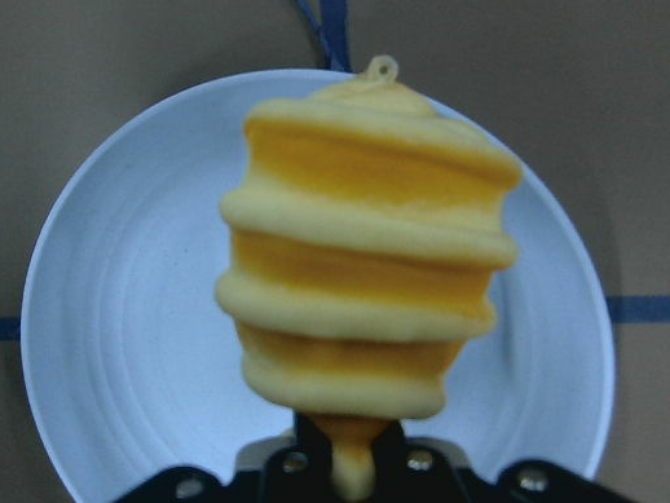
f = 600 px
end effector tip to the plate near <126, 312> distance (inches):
4.2
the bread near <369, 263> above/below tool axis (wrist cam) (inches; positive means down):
-1.9
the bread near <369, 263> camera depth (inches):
4.7
